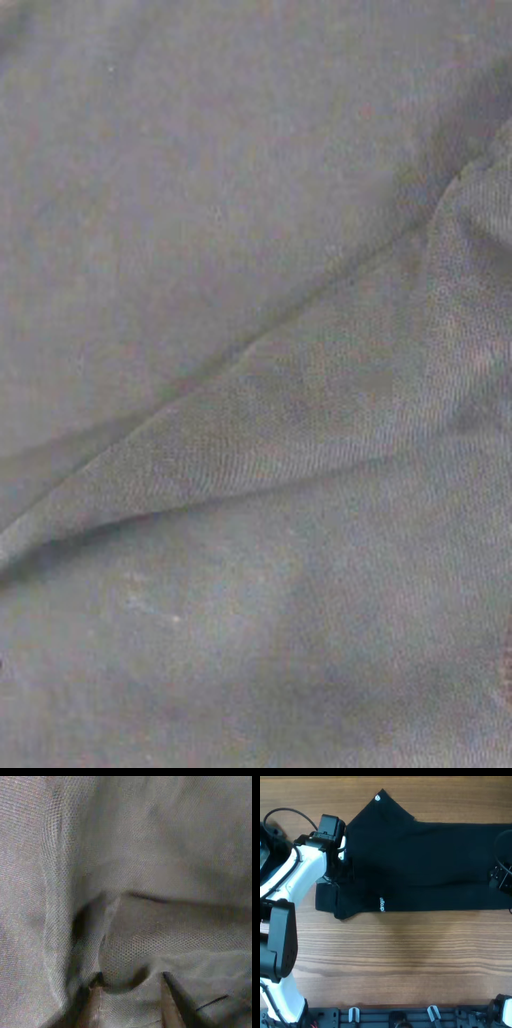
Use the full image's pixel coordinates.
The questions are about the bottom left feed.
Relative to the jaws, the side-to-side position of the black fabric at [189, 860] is three centimetres right.
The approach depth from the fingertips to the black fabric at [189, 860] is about five centimetres.
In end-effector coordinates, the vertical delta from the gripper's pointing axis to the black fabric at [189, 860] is four centimetres up.
